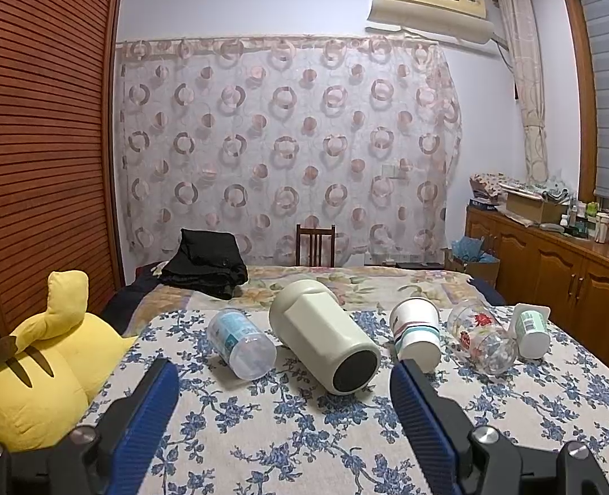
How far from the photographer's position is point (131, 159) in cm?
203.2

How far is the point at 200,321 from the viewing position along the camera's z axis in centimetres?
50.3

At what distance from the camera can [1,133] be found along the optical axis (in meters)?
0.556

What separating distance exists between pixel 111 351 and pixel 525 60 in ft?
8.507

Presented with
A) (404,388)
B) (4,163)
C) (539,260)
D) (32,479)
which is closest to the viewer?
(32,479)

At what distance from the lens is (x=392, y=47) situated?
1976 mm

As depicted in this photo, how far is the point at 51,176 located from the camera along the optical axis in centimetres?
79.9

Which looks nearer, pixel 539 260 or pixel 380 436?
pixel 380 436

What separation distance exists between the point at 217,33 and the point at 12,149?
173.7cm

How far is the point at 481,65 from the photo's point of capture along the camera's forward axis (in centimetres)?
203.2

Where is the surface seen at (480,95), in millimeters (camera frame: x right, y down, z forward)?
(1252, -1091, 2081)

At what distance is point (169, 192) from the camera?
83.14 inches

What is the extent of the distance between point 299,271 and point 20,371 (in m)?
1.228

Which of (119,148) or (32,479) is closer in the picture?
(32,479)

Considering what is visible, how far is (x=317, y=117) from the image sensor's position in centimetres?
207.9

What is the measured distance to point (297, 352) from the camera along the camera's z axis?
375mm

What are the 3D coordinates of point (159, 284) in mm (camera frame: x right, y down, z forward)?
(-541, 134, 1221)

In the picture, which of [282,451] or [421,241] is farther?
[421,241]

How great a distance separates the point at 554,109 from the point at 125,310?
99.82 inches

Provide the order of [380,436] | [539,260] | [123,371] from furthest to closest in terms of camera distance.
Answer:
[539,260] > [123,371] > [380,436]

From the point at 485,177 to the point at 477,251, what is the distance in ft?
1.790

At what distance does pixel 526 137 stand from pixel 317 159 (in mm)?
1424

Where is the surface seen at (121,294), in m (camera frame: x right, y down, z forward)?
(-0.621, 0.151, 1.059)
